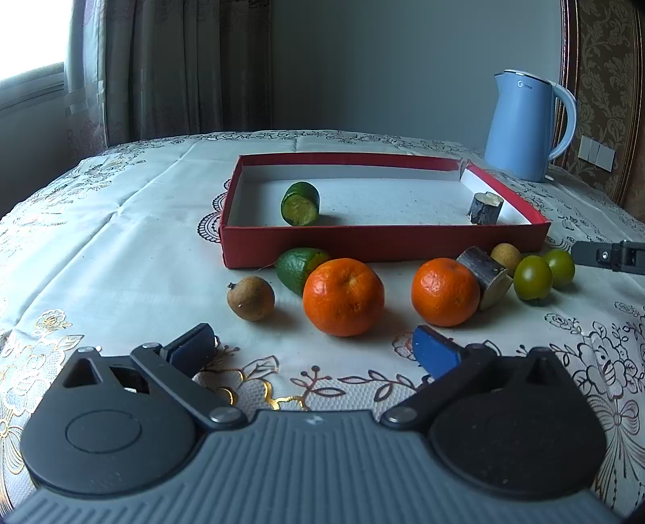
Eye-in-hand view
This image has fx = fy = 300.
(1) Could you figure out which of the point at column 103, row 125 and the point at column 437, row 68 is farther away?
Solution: point at column 437, row 68
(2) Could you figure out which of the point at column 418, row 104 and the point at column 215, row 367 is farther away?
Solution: point at column 418, row 104
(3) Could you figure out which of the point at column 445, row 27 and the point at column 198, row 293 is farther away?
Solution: point at column 445, row 27
